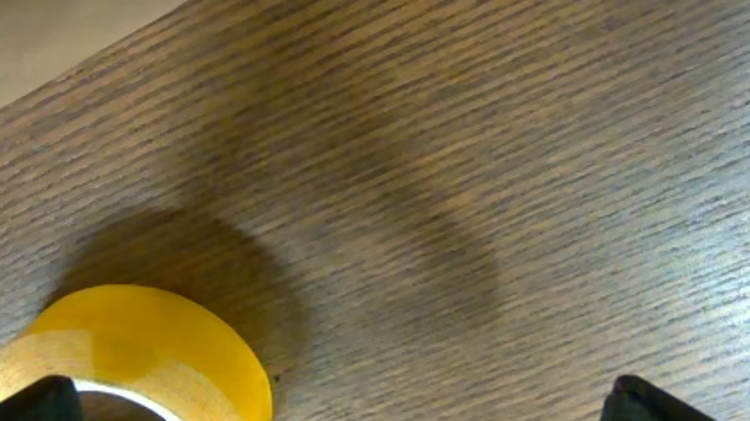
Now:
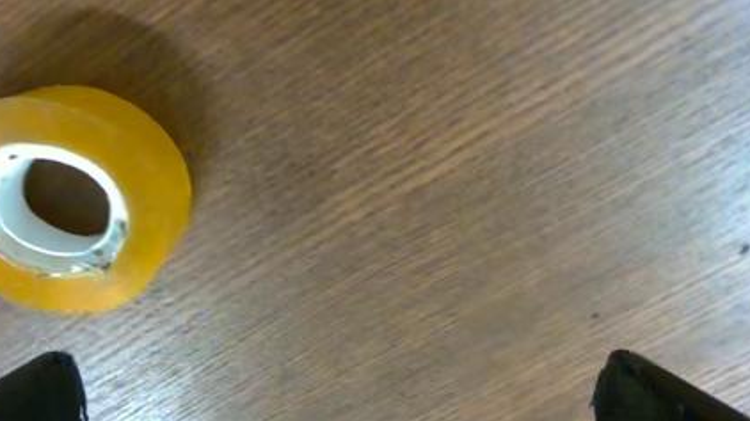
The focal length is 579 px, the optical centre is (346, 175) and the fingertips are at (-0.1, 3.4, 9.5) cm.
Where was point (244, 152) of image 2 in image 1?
[343, 385]
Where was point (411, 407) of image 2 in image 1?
out of view
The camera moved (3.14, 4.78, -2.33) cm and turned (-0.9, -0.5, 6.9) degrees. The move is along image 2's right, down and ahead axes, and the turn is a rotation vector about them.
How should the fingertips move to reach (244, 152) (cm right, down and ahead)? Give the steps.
Match in image 1: (343, 385)
Lens distortion: small
With the camera's turn undone = (343, 385) rotated by (0.9, 0.5, -6.9) degrees = (373, 373)
Parallax in y = 373 − 152 = 221 px
Pixels from centre = 373 − 175 = 198 px
Depth = (focal length × move down − pixels from centre × move ahead) ÷ parallax = (579 × 4.78 − 198 × (-2.33)) ÷ 221 = (2767.62 − (-461.34)) ÷ 221 = 3228.96 ÷ 221 = 14.6 cm
Right of the camera = (x − centre x) × depth ÷ focal length = (244 − 346) × 14.6 ÷ 579 = -2.6 cm
Down from the camera = (y − centre y) × depth ÷ focal length = (152 − 175) × 14.6 ÷ 579 = -0.6 cm
From the fingertips = (right, down, depth) − fingertips = (-2.6, -0.6, 14.6) − (-0.1, 3.4, 9.5) = (-2.5, -4.0, 5.1) cm
Between the fingers? no
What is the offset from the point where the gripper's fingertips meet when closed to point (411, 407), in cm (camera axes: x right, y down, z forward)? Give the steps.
Match in image 1: out of view, so can't triangulate
Depth by eye ≈ 16.7 cm
Right of the camera = (x − centre x) × depth ÷ focal length = (411 − 346) × 16.7 ÷ 579 = 1.9 cm
Down from the camera = (y − centre y) × depth ÷ focal length = (407 − 175) × 16.7 ÷ 579 = 6.7 cm
From the fingertips = (right, down, depth) − fingertips = (1.9, 6.7, 16.7) − (-0.1, 3.4, 9.5) = (2.0, 3.3, 7.2) cm
Between the fingers? no
